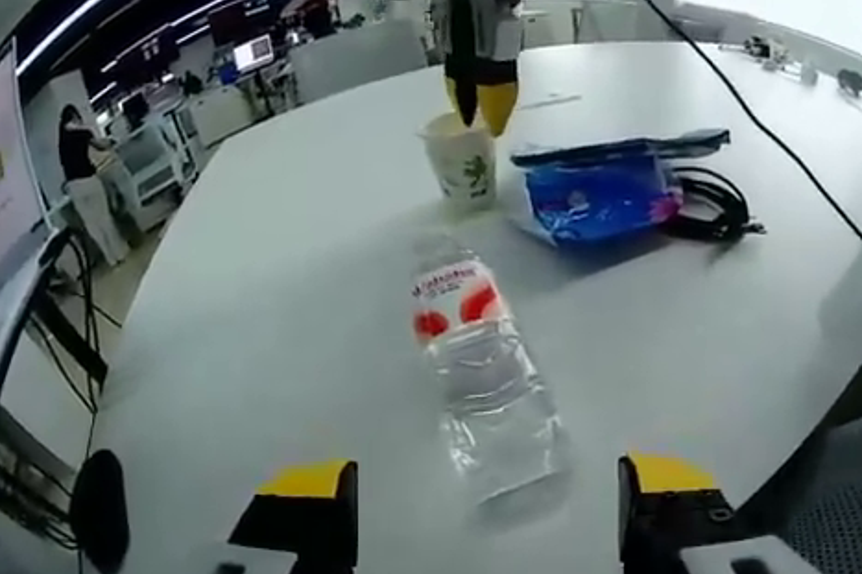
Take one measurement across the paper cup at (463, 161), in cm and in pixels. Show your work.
Real size ≈ 5.7 cm
Edges: (434, 173), (494, 150)
Size in the image = sqrt((494 - 434)^2 + (173 - 150)^2) = 64 px
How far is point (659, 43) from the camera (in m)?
1.12
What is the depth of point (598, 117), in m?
0.52
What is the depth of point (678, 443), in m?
0.18
